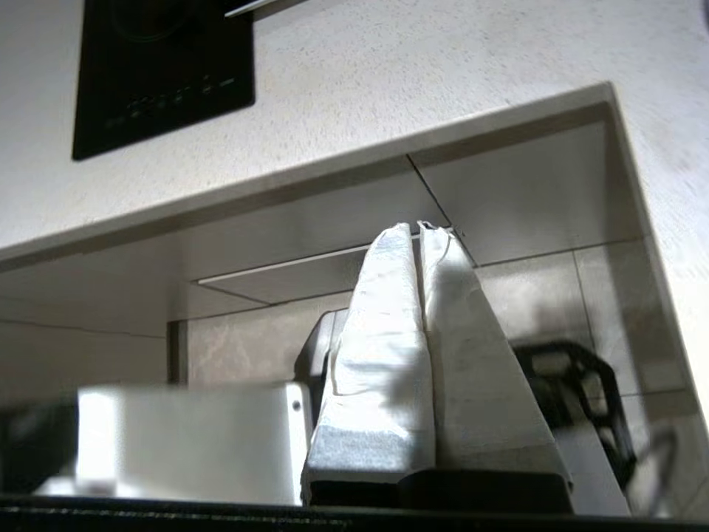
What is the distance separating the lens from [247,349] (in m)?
1.451

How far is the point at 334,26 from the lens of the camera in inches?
22.48

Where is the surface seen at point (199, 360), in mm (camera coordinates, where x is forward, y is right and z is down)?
(1513, -487, 299)

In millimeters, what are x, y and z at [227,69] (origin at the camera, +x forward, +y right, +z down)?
(622, -165, -255)

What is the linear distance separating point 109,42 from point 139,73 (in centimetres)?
10.5

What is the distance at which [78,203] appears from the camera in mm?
700

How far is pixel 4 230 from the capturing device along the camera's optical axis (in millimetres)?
759

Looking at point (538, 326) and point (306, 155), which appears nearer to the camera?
point (306, 155)

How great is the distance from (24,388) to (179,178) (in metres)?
0.795

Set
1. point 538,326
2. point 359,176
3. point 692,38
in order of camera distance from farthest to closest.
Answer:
point 538,326, point 359,176, point 692,38

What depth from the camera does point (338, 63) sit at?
560 millimetres

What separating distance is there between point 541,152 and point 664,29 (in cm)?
17.3

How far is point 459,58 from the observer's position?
50.1 cm

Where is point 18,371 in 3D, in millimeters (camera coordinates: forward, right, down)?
(1085, -756, 237)

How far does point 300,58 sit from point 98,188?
0.348 metres

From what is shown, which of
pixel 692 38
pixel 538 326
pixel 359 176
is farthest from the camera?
pixel 538 326

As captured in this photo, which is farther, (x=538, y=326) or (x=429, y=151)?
(x=538, y=326)

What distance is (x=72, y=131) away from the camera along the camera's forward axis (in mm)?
738

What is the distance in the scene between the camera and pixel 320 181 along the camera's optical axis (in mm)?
580

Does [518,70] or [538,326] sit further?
[538,326]

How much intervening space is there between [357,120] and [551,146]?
233 millimetres

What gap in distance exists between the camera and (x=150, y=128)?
662 mm

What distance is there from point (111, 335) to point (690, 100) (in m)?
1.357
